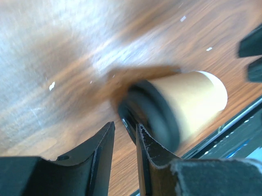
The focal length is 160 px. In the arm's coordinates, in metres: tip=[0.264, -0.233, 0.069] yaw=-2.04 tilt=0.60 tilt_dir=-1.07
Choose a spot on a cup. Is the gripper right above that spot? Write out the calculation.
Cup: pixel (192, 98)
Where the gripper would land: (109, 103)
Error right in the picture ≈ 0.067 m
Error up in the picture ≈ 0.022 m
Picture right, in the arm's axes = (cos(yaw), sin(yaw)) = (cos(-2.04), sin(-2.04)) = (-0.452, -0.892)
Picture up, in the arm's axes = (-sin(yaw), cos(yaw)) = (0.892, -0.452)
Move = error right × picture right + error up × picture up = 0.067 × (-0.452, -0.892) + 0.022 × (0.892, -0.452) = (-0.011, -0.070) m
Goal = tip + move = (0.264, -0.233) + (-0.011, -0.070) = (0.253, -0.303) m
Distance to move = √((-0.011)² + (-0.070)²) = 0.071 m
Lined up (within 0.02 m)? 0.071 ≥ 0.02, so no
